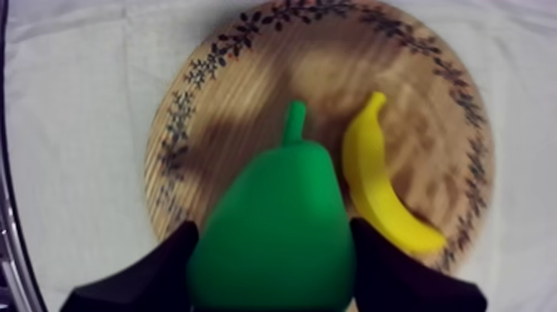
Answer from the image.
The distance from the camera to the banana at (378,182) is 22.7 cm.
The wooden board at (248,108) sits 23.9 cm from the camera.
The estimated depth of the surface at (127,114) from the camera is 23.4 cm.
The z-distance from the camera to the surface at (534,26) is 25.0 cm.
